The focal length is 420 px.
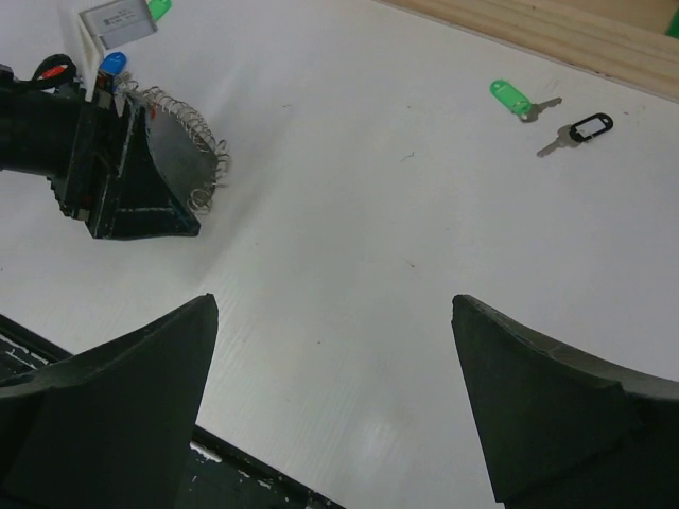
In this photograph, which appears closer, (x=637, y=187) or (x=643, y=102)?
(x=637, y=187)

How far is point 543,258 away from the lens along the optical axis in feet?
1.246

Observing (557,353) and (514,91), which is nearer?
(557,353)

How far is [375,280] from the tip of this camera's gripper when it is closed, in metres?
0.228

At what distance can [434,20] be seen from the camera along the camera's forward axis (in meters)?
0.454

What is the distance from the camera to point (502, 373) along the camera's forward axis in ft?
0.348

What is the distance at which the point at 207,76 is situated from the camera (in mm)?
437

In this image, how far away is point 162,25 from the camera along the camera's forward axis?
456mm

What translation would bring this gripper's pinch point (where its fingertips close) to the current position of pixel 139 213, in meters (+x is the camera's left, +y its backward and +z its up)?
(0.146, -0.154, 0.048)

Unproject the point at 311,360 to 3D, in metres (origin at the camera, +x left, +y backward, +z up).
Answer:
(0.024, -0.356, -0.089)

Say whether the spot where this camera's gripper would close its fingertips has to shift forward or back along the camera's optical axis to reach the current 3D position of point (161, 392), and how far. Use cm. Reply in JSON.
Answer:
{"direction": "back", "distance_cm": 4.7}

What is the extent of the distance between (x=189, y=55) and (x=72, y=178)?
241mm

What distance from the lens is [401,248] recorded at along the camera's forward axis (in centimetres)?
38.3

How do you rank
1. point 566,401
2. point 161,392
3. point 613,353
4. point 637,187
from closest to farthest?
point 566,401, point 161,392, point 613,353, point 637,187

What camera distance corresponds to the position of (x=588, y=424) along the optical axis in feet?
0.228

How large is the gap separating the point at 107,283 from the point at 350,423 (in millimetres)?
250

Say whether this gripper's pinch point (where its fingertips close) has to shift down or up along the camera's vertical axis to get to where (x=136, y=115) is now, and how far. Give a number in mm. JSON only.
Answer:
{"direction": "up", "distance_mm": 107}

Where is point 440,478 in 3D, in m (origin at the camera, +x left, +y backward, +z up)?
(-0.081, -0.330, -0.179)

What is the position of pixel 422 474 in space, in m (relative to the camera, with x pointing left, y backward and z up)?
(-0.067, -0.331, -0.176)

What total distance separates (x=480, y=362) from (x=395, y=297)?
0.249m

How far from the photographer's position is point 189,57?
1.457 feet

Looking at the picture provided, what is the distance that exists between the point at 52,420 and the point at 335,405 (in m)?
0.302

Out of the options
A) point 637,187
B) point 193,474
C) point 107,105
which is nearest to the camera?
point 107,105

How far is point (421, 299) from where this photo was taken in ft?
1.213

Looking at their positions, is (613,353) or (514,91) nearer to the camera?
(613,353)

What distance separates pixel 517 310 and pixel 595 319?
7.0 centimetres

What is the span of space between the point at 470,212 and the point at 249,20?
32.1cm
